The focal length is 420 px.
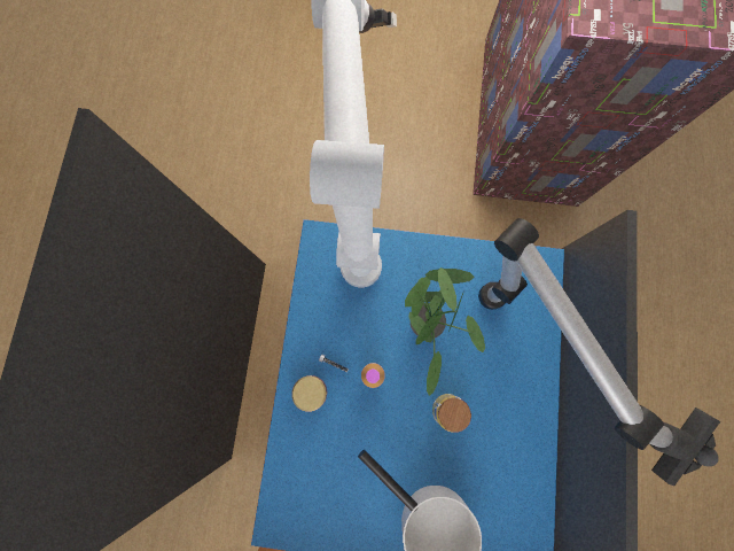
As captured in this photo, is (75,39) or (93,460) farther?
(75,39)

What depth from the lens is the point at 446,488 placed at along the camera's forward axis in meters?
1.004

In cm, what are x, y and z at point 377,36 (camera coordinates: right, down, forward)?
(5.6, -122.2, 213.7)

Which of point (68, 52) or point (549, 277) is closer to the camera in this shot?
point (549, 277)

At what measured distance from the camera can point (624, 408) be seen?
73.2 cm

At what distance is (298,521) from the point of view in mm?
1004

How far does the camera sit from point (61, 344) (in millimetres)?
727

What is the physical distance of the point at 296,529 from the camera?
1001 mm

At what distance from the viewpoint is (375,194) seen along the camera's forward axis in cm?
53.6

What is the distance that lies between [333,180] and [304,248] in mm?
624

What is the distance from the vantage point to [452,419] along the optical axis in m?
0.954

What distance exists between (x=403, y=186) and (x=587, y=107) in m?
0.883

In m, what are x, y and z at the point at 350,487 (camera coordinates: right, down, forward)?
(-0.040, 0.515, 1.017)

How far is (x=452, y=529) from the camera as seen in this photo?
99.1 cm

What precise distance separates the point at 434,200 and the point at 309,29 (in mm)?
1117

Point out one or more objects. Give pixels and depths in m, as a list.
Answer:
- pot (431,517): 0.997 m
- can (309,393): 1.028 m
- bottle (373,375): 0.924 m
- jar (452,412): 0.956 m

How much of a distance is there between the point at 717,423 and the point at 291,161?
1794 mm

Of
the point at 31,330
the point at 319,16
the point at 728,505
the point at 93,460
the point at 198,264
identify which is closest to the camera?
the point at 31,330
